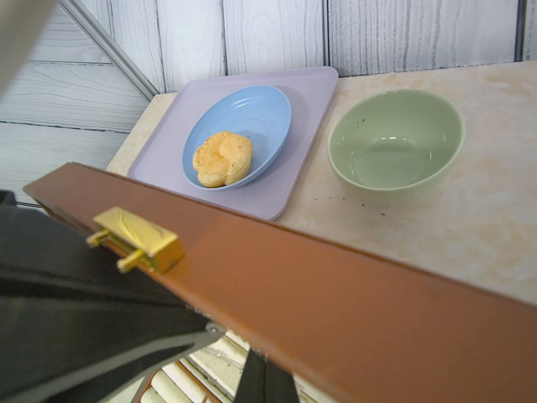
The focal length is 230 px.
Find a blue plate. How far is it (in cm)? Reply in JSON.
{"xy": [252, 113], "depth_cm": 39.2}
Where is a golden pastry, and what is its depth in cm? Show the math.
Position in the image: (222, 158)
Endpoints: (195, 169), (252, 147)
Span in pixels = √((252 − 195)² + (169 − 147)²) = 61 px
True span ≈ 8.7 cm
Depth = focal length × true span ÷ span in pixels = 230 × 8.7 ÷ 61 = 32.8 cm
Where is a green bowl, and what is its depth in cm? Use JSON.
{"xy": [395, 144], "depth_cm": 25.9}
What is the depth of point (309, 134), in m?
0.331
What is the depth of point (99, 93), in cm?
54.9
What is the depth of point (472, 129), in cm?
25.0
